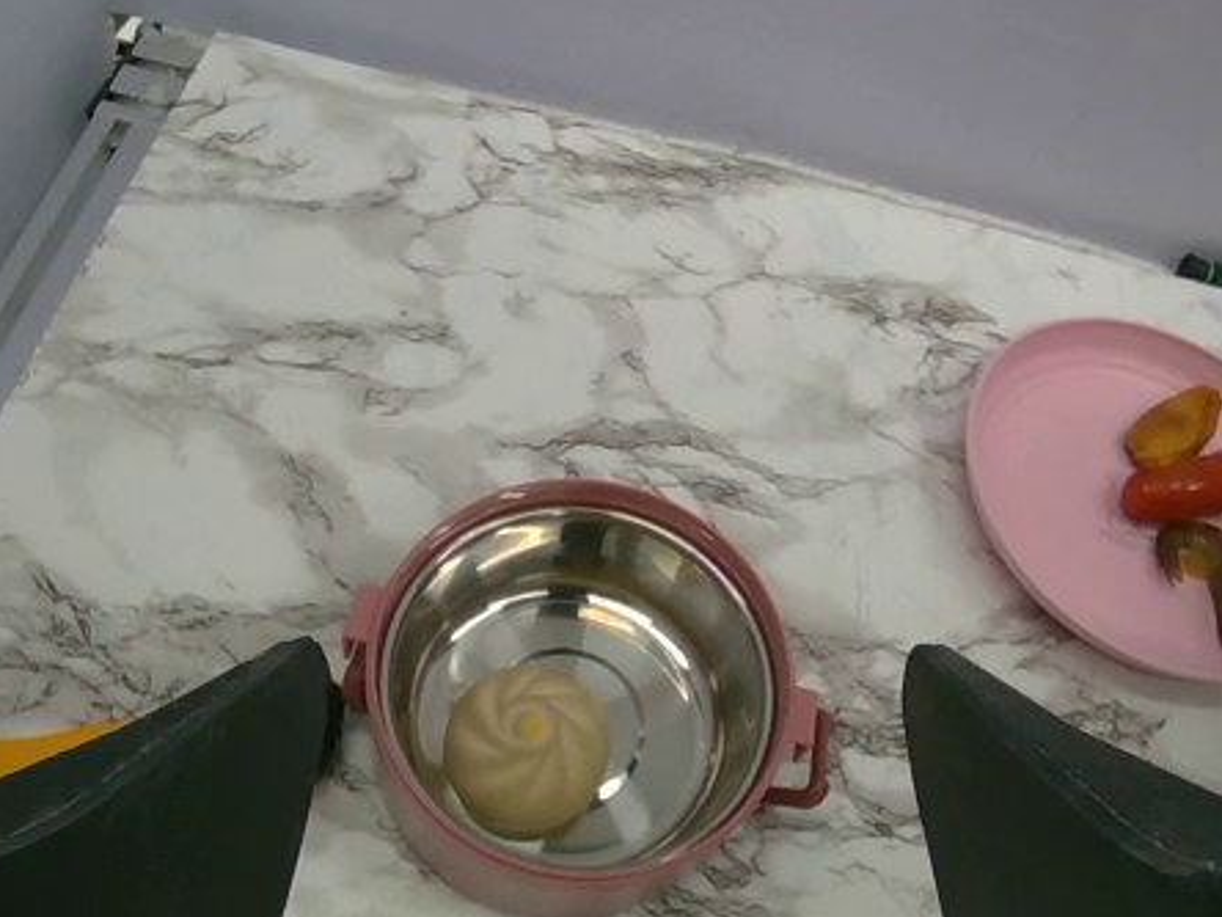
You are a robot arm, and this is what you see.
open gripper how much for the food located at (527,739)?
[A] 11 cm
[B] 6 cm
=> B
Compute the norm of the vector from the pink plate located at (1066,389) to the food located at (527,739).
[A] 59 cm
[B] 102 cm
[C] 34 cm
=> C
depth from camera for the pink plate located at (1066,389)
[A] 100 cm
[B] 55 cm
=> B
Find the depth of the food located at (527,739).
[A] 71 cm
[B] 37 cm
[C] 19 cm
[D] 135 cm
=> B
